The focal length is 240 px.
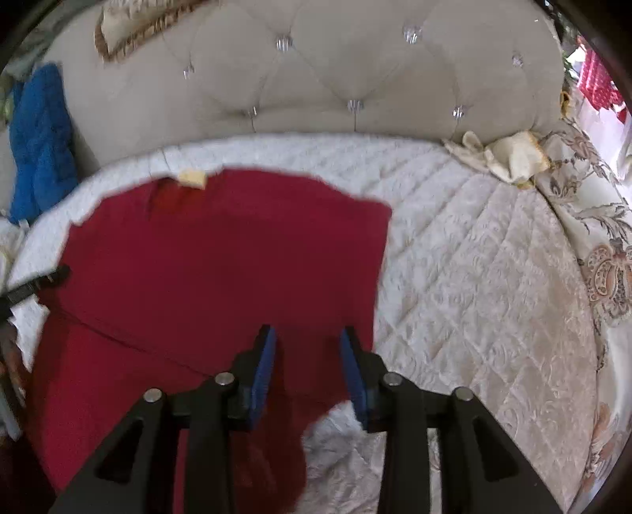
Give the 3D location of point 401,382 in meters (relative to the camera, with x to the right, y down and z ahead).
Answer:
(0.033, 0.039, 0.073)

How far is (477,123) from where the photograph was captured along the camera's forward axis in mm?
237

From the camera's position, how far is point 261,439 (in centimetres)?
10.3

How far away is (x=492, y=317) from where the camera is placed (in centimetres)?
13.7

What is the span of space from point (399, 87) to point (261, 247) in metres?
0.273

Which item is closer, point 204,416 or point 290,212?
point 204,416

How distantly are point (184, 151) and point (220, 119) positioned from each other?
3.14 inches

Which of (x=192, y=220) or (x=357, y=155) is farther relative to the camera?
(x=357, y=155)

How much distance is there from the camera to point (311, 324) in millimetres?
137

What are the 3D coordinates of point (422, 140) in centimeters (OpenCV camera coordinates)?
(17.0, -18.8, 28.7)

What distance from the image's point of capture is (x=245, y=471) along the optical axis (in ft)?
0.307

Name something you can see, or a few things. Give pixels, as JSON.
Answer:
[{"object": "cream cloth", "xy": [509, 156]}]

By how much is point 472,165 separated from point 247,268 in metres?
0.295

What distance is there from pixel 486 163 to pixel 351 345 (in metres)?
0.314

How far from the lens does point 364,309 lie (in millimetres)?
141

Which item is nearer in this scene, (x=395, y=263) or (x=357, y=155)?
(x=395, y=263)

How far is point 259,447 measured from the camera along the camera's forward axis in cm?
10.1

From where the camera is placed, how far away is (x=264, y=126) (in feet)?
1.053
